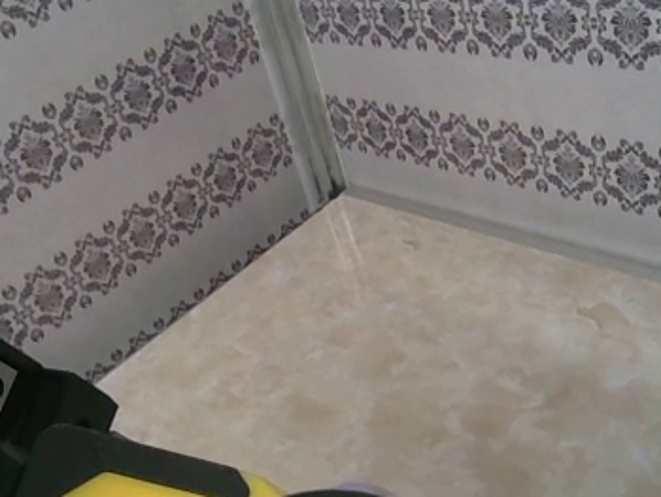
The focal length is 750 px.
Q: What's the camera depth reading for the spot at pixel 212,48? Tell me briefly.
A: Somewhere near 31.8 inches.
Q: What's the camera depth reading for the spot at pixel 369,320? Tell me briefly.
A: Somewhere near 27.2 inches.
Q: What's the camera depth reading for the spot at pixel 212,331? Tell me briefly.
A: Somewhere near 29.1 inches.
